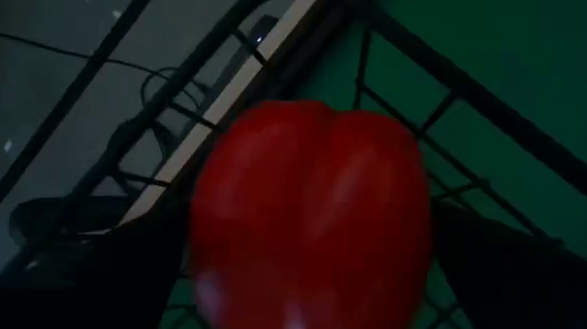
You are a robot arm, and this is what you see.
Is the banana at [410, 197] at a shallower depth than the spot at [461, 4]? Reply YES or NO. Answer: I can't spot any banana.
